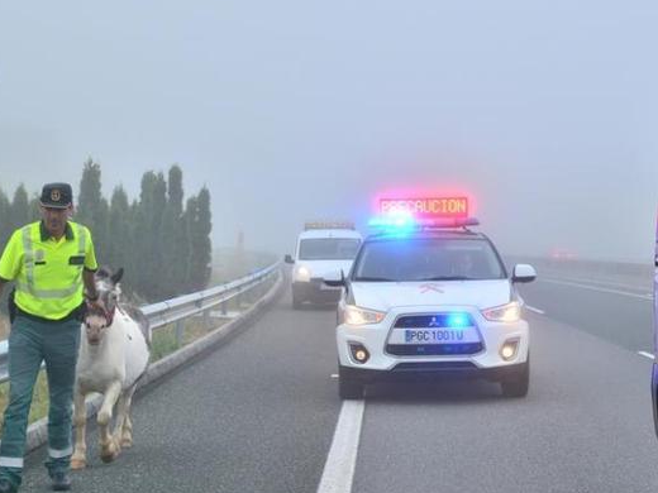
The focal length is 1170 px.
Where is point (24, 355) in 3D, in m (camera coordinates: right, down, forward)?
(-2.03, 0.73, 7.78)

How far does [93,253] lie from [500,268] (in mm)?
6208

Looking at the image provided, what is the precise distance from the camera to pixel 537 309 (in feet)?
92.9

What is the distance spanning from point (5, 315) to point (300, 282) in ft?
25.0

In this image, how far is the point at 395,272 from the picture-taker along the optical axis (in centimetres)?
1332

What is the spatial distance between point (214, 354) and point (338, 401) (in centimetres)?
542

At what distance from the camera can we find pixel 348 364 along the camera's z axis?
12120 millimetres

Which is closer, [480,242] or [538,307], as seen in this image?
[480,242]

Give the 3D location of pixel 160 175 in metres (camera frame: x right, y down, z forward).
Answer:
(-5.37, -2.27, 37.06)

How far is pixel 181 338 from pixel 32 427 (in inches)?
316

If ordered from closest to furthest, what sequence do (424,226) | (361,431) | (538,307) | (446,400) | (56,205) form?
(56,205)
(361,431)
(446,400)
(424,226)
(538,307)

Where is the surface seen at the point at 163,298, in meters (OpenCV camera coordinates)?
(-4.74, 1.51, 33.48)

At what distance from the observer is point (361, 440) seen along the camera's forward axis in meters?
9.75

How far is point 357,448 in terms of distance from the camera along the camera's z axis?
30.8ft

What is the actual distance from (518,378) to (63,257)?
18.9ft

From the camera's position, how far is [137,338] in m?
9.77

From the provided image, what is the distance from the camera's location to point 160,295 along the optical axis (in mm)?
34009

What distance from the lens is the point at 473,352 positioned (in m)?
12.0

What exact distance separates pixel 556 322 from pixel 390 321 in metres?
12.2

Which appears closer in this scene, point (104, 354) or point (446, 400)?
point (104, 354)

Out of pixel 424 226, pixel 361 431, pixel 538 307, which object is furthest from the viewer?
pixel 538 307

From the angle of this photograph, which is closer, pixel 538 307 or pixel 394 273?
pixel 394 273

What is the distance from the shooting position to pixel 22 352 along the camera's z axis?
25.5 feet
